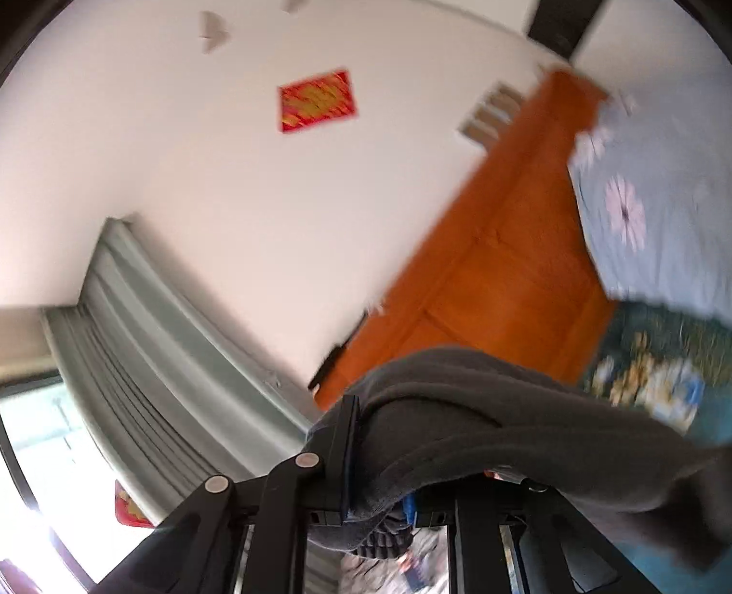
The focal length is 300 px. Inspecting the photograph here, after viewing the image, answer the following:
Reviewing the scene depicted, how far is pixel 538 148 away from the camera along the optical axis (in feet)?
2.33

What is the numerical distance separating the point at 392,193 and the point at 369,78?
482 mm

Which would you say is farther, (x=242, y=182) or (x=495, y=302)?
(x=242, y=182)

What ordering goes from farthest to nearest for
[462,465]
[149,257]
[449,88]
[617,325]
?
[149,257]
[449,88]
[617,325]
[462,465]

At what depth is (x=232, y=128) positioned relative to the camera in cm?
96.4

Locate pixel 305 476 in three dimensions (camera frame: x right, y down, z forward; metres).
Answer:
(-0.016, 0.045, 0.063)

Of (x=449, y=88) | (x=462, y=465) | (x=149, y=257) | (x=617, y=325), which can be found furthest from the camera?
(x=149, y=257)

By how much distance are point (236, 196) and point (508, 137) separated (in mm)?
961

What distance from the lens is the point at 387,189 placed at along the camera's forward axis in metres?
0.90

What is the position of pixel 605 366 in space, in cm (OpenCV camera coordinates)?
(62.2, 16.6, 56.5)

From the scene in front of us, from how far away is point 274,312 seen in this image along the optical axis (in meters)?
1.03

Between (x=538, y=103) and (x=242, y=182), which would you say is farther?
(x=242, y=182)

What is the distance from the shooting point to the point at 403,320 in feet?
2.57

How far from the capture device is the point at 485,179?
757 mm

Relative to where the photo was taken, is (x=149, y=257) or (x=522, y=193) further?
(x=149, y=257)

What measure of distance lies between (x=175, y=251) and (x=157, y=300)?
28.0 centimetres

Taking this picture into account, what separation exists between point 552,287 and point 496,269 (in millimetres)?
168

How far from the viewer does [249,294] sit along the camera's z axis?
103.9 centimetres

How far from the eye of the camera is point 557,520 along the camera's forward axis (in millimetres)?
42

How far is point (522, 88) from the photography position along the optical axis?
0.77 metres

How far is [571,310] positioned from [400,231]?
0.56m

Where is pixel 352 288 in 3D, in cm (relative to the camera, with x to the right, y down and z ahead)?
(-4.4, -2.9, 95.6)

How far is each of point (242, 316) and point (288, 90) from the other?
35.88 inches
